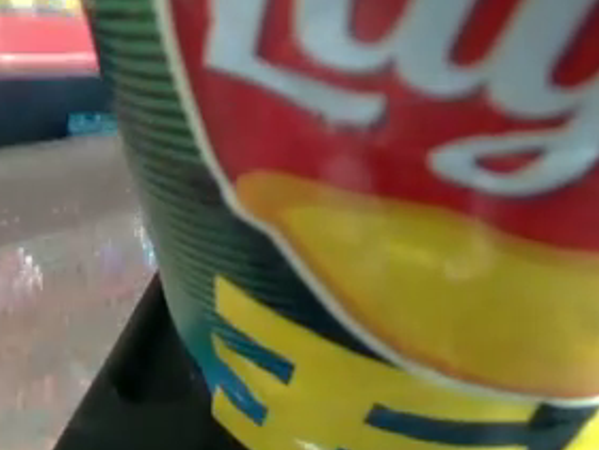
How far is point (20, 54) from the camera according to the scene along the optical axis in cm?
61.9

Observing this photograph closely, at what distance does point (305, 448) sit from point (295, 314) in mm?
19

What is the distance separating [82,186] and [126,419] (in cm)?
54.5

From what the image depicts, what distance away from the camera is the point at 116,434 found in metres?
0.082

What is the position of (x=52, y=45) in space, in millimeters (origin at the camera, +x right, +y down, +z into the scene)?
(-219, -159, 637)

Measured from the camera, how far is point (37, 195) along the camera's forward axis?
0.573 m

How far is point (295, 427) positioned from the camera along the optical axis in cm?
6.8

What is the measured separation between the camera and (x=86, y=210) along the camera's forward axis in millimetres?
615

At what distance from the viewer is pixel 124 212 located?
644 millimetres

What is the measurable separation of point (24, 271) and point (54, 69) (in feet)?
0.617

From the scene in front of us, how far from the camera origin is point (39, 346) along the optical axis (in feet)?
1.811

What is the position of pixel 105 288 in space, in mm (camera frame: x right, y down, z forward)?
(-168, 55, 626)

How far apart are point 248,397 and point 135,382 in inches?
0.96

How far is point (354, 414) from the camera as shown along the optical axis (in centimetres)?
6.3
